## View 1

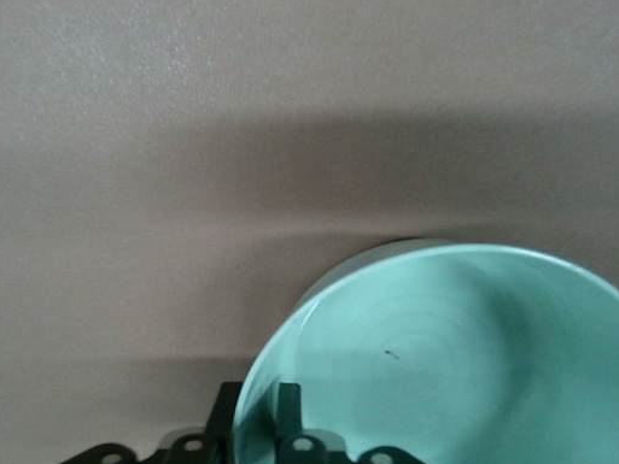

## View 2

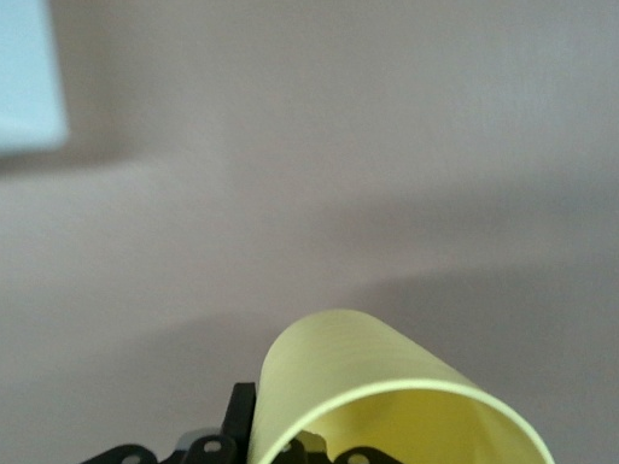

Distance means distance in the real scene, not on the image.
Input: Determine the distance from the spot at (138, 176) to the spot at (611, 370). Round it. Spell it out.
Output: thirty-one centimetres
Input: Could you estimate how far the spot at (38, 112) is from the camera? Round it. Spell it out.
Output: twenty-three centimetres
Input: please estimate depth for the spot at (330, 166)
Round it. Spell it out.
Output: twenty-seven centimetres
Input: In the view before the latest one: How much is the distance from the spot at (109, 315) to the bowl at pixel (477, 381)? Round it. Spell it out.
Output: thirteen centimetres
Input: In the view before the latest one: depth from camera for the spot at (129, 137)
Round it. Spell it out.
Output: fourteen centimetres
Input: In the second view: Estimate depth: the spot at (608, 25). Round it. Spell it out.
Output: twenty-seven centimetres
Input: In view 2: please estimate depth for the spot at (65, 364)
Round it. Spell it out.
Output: twenty-seven centimetres
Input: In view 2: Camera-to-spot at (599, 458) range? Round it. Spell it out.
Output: thirty centimetres
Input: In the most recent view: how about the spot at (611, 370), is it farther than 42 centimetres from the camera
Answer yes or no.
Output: no
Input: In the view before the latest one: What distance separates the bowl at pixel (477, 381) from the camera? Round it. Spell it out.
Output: seventeen centimetres
